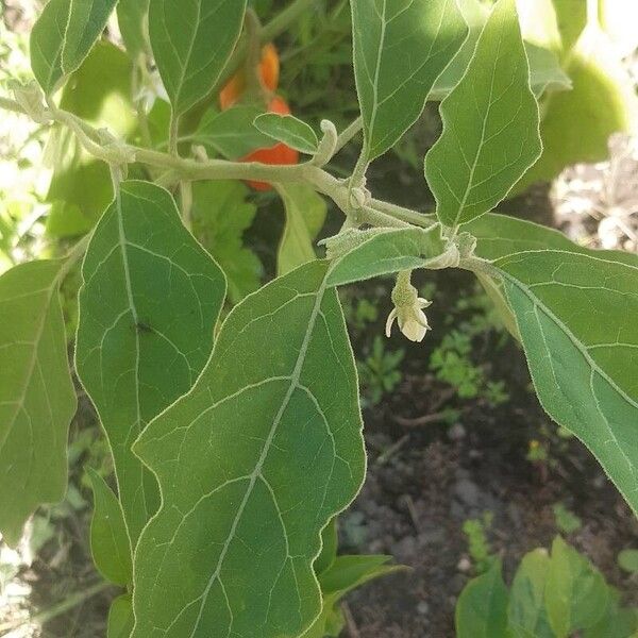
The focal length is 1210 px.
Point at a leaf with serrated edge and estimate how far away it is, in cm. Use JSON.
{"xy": [257, 459], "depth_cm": 38.4}
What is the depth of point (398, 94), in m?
0.412
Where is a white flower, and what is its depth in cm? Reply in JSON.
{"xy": [410, 319], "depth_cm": 39.5}
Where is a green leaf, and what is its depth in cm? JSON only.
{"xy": [143, 325], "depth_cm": 44.0}
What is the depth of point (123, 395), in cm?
43.5
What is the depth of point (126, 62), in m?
0.589
